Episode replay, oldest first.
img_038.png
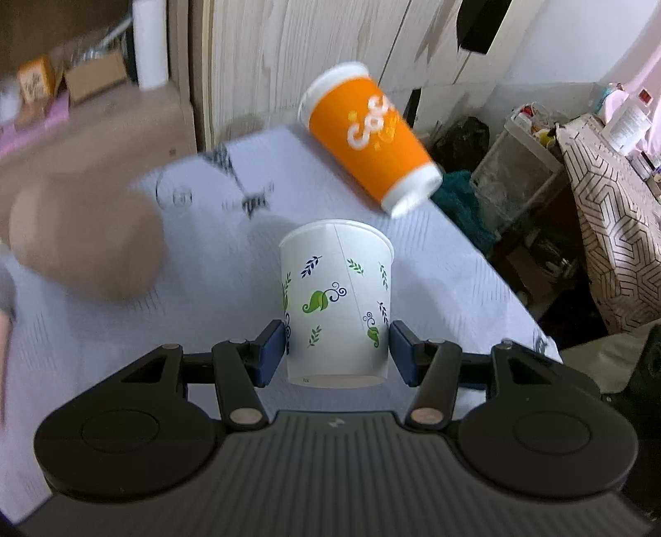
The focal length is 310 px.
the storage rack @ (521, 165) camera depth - 0.80 meters.
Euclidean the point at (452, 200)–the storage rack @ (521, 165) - 0.26 meters.
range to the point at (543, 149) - 0.70 meters.
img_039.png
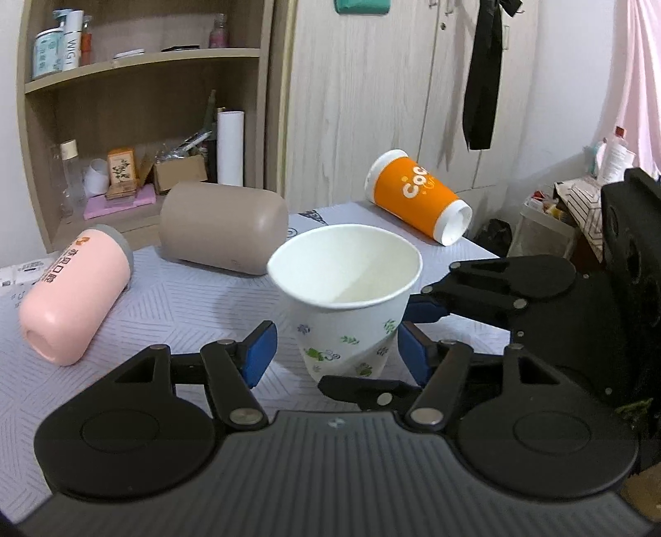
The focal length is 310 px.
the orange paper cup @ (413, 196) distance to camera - 0.37 meters.
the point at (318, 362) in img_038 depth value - 0.13 meters.
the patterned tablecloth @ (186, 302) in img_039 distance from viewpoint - 0.23 meters.
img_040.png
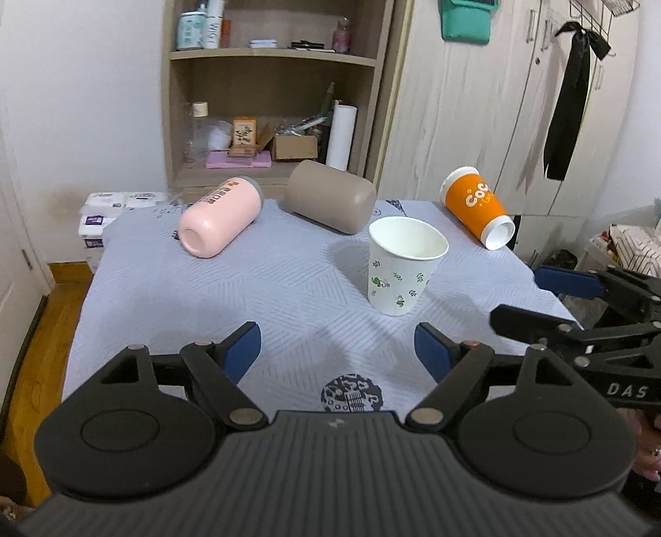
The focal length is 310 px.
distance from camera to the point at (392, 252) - 0.26 meters.
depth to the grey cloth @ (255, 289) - 0.31 meters.
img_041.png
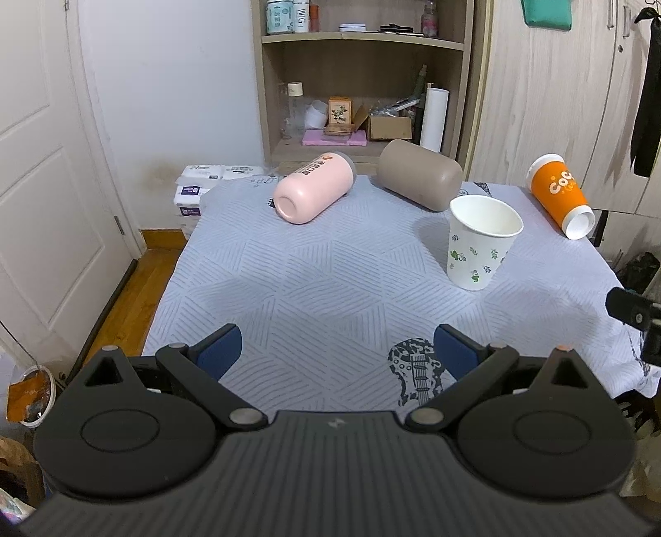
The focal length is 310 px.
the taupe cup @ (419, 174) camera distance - 0.38 meters.
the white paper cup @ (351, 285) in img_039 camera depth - 0.18 meters.
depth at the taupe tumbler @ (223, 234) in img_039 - 0.24 meters.
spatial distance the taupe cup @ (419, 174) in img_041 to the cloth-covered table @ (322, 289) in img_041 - 0.20 meters.
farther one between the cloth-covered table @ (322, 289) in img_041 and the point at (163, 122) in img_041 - The point at (163, 122) in img_041.
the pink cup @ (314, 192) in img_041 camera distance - 0.36 meters.
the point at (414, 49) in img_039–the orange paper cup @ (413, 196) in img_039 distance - 0.47 meters.
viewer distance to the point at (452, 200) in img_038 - 0.86 meters.
